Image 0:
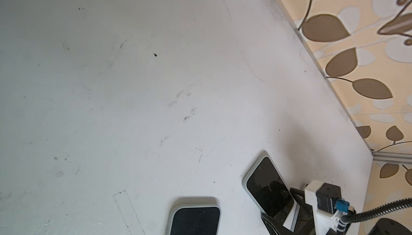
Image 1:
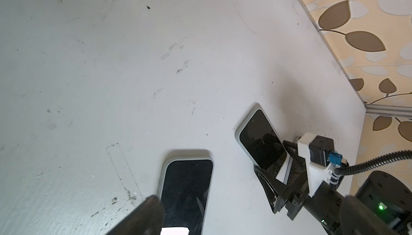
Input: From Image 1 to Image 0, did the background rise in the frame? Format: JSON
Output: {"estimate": "no"}
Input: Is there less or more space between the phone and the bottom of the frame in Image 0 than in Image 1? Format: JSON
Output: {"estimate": "less"}
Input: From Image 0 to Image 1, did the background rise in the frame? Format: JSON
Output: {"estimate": "yes"}
